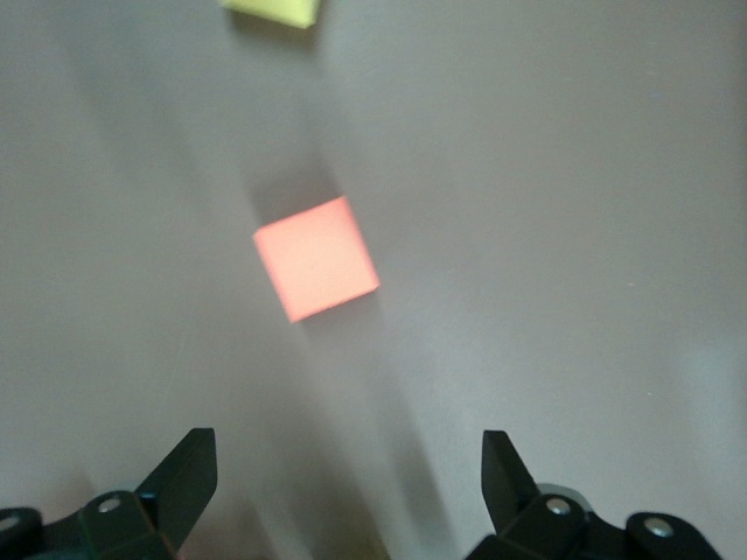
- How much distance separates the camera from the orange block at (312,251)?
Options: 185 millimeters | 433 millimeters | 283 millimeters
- 283 millimeters
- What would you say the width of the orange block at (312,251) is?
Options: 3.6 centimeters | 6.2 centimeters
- 6.2 centimeters
